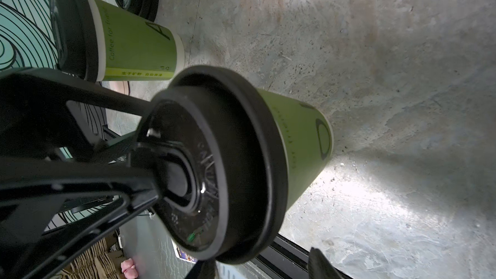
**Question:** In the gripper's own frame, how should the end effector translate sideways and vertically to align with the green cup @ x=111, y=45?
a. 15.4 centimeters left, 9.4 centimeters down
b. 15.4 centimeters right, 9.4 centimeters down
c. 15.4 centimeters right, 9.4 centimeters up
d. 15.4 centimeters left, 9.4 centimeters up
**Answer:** d

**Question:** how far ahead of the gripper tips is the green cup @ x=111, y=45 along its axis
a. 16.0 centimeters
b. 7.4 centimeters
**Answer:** a

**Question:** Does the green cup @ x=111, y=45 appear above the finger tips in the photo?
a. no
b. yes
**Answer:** b

